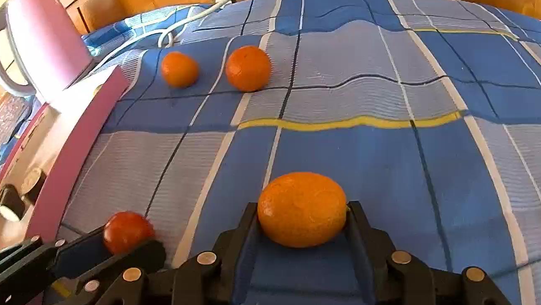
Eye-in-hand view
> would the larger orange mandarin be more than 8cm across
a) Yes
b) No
b) No
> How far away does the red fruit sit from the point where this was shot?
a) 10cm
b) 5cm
a) 10cm
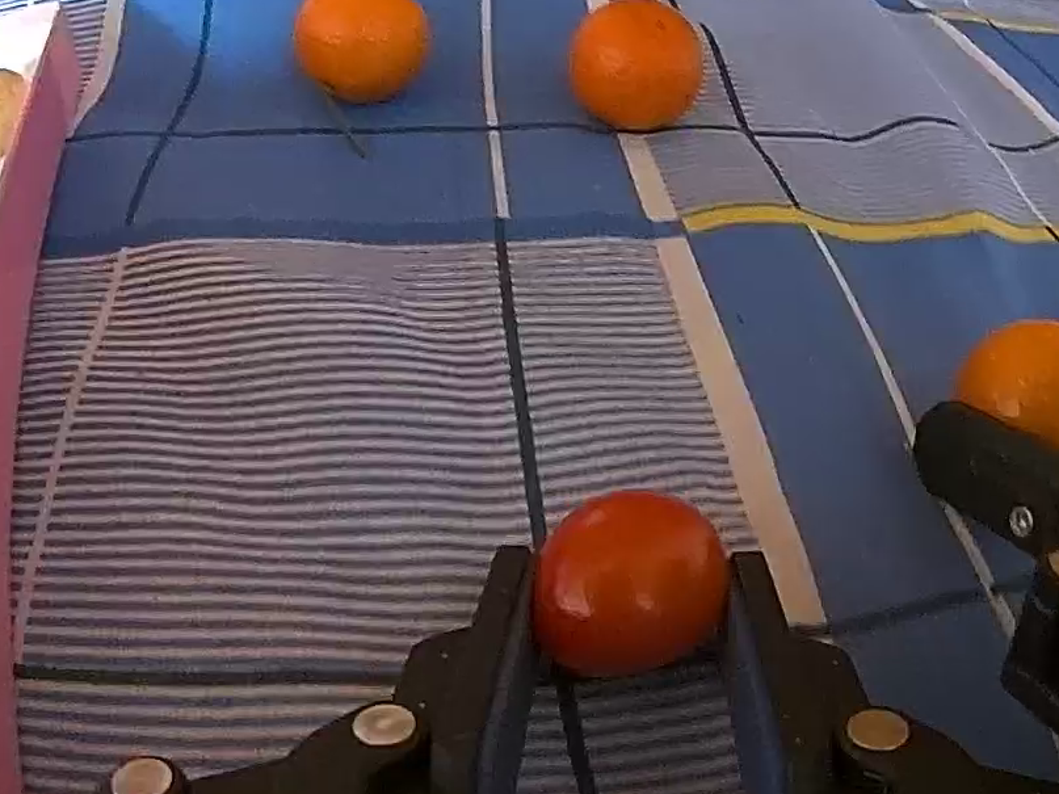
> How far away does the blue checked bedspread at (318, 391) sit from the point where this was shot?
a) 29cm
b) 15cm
b) 15cm
